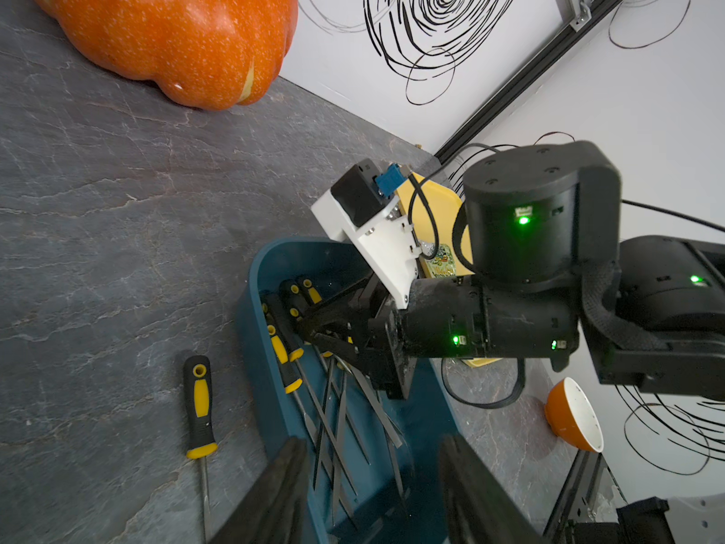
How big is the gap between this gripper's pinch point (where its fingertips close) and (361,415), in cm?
21.6

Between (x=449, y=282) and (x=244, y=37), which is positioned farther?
(x=244, y=37)

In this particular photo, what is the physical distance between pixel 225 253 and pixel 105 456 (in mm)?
160

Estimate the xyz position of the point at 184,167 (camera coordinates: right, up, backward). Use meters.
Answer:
(-0.172, 0.095, -0.303)

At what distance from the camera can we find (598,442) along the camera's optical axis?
1.687ft

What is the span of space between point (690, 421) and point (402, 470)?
632 mm

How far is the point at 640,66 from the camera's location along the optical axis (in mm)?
592

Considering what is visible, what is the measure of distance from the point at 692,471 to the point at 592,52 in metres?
0.812

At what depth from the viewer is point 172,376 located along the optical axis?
8.53 inches

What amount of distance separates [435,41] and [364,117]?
0.626 feet

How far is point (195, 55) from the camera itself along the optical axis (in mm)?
263

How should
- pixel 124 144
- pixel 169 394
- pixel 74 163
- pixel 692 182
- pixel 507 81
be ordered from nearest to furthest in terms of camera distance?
pixel 169 394, pixel 74 163, pixel 124 144, pixel 692 182, pixel 507 81

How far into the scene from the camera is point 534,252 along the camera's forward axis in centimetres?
15.2

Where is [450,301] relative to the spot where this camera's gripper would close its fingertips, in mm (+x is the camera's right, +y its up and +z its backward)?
(56, 33, -107)

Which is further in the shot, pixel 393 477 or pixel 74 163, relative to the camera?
pixel 393 477

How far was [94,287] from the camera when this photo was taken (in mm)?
213

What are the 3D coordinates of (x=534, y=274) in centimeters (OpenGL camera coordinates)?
(9.2, -0.1, -15.9)

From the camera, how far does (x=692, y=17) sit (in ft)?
1.778

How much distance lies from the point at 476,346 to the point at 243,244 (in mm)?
232

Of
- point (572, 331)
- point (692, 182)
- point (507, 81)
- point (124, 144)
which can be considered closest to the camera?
point (572, 331)

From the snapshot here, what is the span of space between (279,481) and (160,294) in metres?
0.214

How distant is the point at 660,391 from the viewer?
0.154 meters

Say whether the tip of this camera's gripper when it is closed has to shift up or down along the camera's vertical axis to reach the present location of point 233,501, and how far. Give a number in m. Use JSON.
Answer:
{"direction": "down", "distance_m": 0.092}

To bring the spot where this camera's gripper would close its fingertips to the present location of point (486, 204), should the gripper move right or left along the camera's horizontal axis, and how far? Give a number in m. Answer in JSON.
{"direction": "right", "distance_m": 0.059}

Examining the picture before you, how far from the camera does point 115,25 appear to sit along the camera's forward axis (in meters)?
0.236

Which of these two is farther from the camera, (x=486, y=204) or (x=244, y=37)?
(x=244, y=37)

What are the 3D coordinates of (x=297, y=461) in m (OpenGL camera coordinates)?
(-0.017, -0.048, -0.082)
